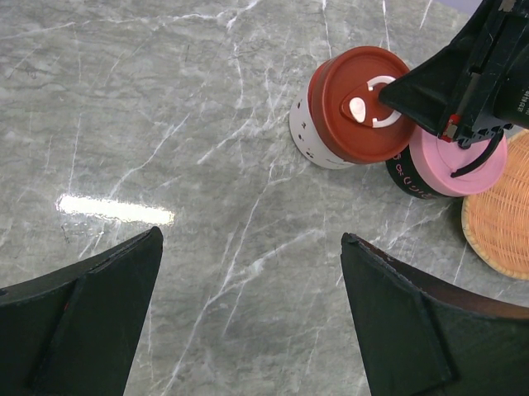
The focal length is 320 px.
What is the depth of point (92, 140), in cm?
32.7
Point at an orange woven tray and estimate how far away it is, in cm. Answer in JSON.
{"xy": [500, 223], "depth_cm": 46.8}
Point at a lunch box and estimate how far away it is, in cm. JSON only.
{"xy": [311, 135], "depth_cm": 34.5}
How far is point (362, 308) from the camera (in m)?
0.12
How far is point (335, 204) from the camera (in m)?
0.40
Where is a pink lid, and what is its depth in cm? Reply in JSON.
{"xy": [455, 166], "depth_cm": 37.0}
